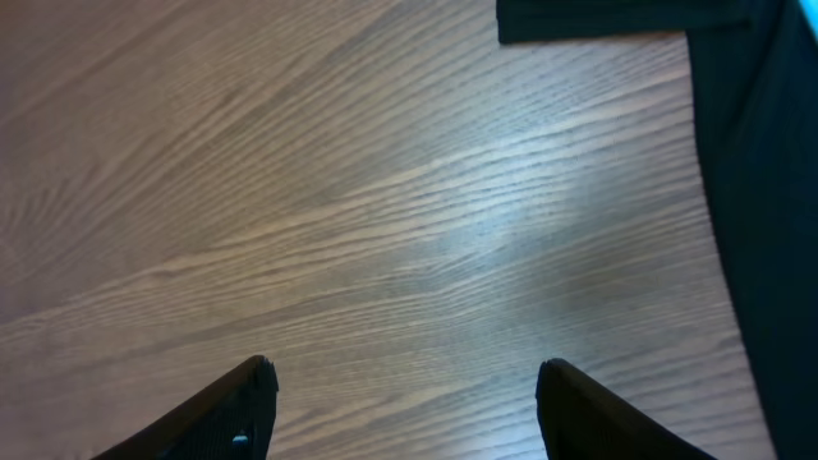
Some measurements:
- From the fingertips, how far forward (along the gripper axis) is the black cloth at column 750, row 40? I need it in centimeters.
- 18.3 centimeters.
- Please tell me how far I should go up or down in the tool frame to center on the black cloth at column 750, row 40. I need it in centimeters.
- Up by 7.1 centimeters.
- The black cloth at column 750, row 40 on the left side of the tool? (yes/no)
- No.
